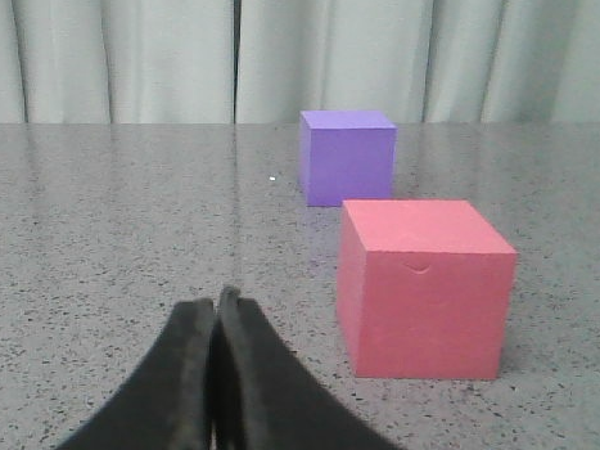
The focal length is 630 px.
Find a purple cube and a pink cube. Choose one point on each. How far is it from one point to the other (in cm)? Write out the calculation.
Purple cube: at (346, 145), depth ≈ 45.1 cm
Pink cube: at (425, 268), depth ≈ 25.6 cm
Gap in the image plane ≈ 6.5 cm
Depth gap = 45.1 − 25.6 = 19.5 cm
Distance = √(gap in the image plane² + depth gap²) = √(6.5² + 19.5²) = 20.6 cm
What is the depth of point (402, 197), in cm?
48.8
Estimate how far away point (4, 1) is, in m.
0.689
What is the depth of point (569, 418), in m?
0.249
